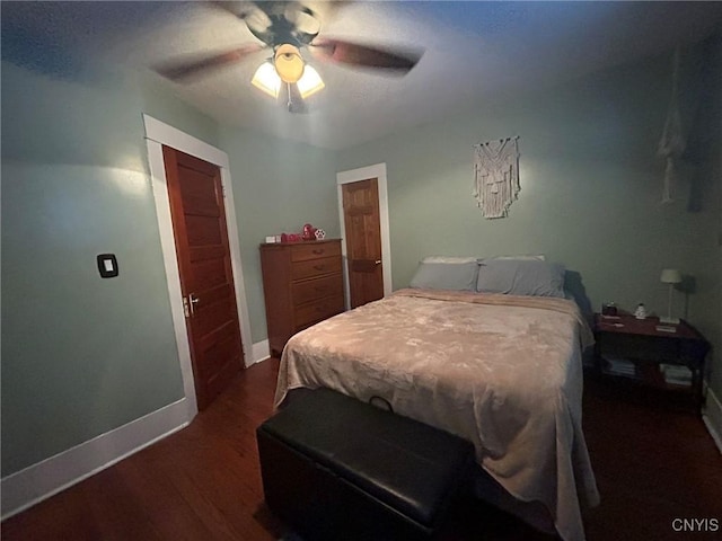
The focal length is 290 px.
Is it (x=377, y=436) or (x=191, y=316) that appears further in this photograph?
(x=191, y=316)

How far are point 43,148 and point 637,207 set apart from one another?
3.74m

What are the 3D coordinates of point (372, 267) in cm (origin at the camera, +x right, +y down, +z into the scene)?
(15, -4, 365)

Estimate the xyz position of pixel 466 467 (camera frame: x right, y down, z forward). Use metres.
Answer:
(0.39, 0.74, 1.09)

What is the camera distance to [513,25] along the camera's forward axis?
1561 mm

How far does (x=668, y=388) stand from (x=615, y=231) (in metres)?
1.14

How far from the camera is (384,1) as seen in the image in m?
1.35

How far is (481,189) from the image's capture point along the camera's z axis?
2.81 m

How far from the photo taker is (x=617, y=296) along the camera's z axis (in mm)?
2324

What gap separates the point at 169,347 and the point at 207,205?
3.77 feet

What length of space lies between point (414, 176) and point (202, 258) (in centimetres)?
227

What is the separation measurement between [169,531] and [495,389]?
153 cm

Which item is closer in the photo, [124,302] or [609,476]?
[609,476]

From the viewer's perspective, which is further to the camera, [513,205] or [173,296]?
[513,205]

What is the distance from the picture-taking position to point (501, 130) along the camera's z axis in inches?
105

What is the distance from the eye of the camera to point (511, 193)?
2.68 meters

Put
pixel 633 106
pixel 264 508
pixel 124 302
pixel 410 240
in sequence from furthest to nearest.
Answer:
1. pixel 410 240
2. pixel 633 106
3. pixel 124 302
4. pixel 264 508

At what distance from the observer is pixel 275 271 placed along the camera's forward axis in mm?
2928

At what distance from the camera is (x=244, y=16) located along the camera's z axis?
1373mm

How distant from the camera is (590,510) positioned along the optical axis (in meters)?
1.26

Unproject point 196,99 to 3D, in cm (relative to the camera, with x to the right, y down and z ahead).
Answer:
(-125, -130, 222)

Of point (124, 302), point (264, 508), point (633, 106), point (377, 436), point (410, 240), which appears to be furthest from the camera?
point (410, 240)

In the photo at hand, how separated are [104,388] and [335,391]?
136cm
